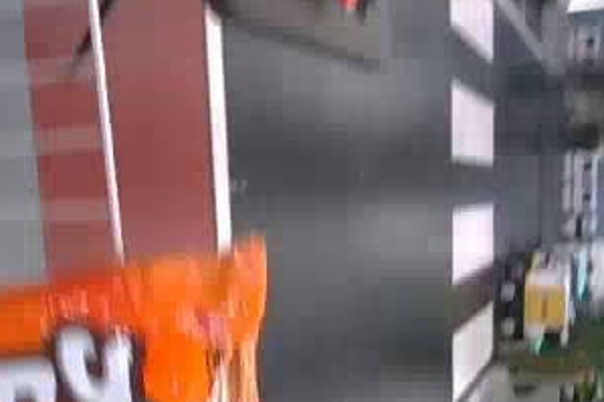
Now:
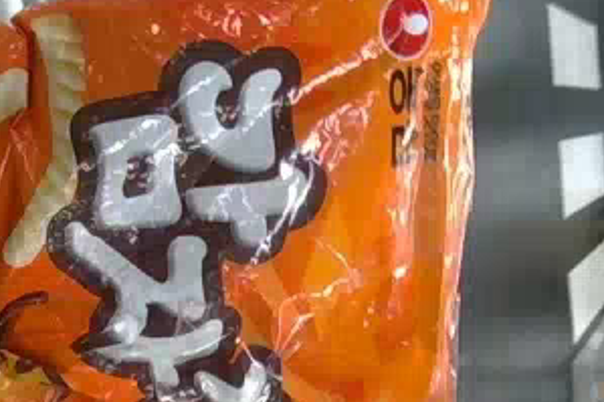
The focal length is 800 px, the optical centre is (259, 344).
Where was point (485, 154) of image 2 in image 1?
[388, 215]
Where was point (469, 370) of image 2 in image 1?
out of view
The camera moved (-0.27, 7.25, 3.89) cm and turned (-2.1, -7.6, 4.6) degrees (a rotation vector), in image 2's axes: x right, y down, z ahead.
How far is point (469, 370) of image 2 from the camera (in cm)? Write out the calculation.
Match in image 1: out of view, so can't triangulate
Estimated depth ≈ 364.4 cm
